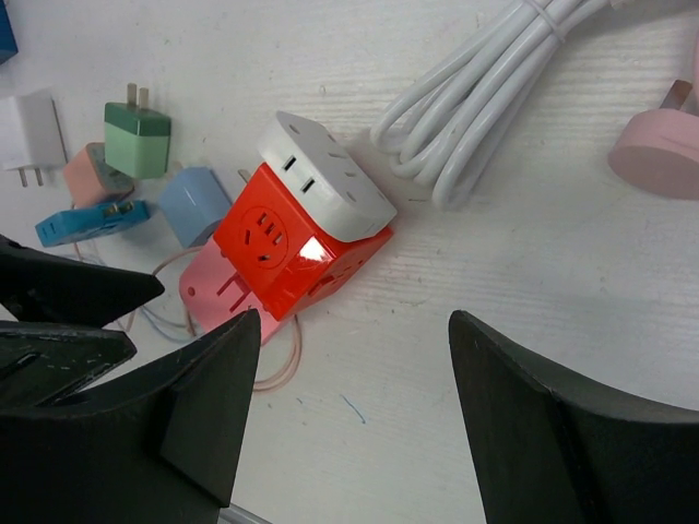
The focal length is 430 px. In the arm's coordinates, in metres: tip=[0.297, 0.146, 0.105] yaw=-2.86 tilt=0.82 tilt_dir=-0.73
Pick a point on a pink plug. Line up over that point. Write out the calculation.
Pink plug: at (655, 153)
Going straight down, the gripper lands at: (444, 270)
Gap right in the picture ≈ 0.085 m
Gap up in the picture ≈ 0.058 m
Picture right, in the arm's axes = (cos(yaw), sin(yaw)) = (cos(-2.86), sin(-2.86)) = (-0.961, -0.278)
Picture up, in the arm's axes = (-sin(yaw), cos(yaw)) = (0.278, -0.961)
Move = gap right × picture right + gap up × picture up = 0.085 × (-0.961, -0.278) + 0.058 × (0.278, -0.961) = (-0.066, -0.079) m
Target = tip + move = (0.297, 0.146) + (-0.066, -0.079) = (0.231, 0.067) m
Distance to move = √((-0.066)² + (-0.079)²) = 0.103 m
Lined up before the move (within 0.02 m)? 0.103 ≥ 0.02, so no
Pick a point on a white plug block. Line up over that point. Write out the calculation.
White plug block: at (326, 178)
Going straight down, the gripper lands at: (444, 270)
Gap right in the picture ≈ -0.028 m
Gap up in the picture ≈ 0.049 m
Picture right, in the arm's axes = (cos(yaw), sin(yaw)) = (cos(-2.86), sin(-2.86)) = (-0.961, -0.278)
Picture up, in the arm's axes = (-sin(yaw), cos(yaw)) = (0.278, -0.961)
Move = gap right × picture right + gap up × picture up = -0.028 × (-0.961, -0.278) + 0.049 × (0.278, -0.961) = (0.041, -0.039) m
Target = tip + move = (0.297, 0.146) + (0.041, -0.039) = (0.338, 0.107) m
Distance to move = √(0.041² + (-0.039)²) = 0.057 m
Lined up before the move (within 0.02 m)? 0.057 ≥ 0.02, so no
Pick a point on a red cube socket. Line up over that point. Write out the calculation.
Red cube socket: at (286, 249)
Going straight down, the gripper lands at: (444, 270)
Gap right in the picture ≈ -0.057 m
Gap up in the picture ≈ 0.015 m
Picture right, in the arm's axes = (cos(yaw), sin(yaw)) = (cos(-2.86), sin(-2.86)) = (-0.961, -0.278)
Picture up, in the arm's axes = (-sin(yaw), cos(yaw)) = (0.278, -0.961)
Move = gap right × picture right + gap up × picture up = -0.057 × (-0.961, -0.278) + 0.015 × (0.278, -0.961) = (0.059, 0.001) m
Target = tip + move = (0.297, 0.146) + (0.059, 0.001) = (0.356, 0.147) m
Distance to move = √(0.059² + 0.001²) = 0.059 m
Lined up before the move (within 0.02 m)? 0.059 ≥ 0.02, so no
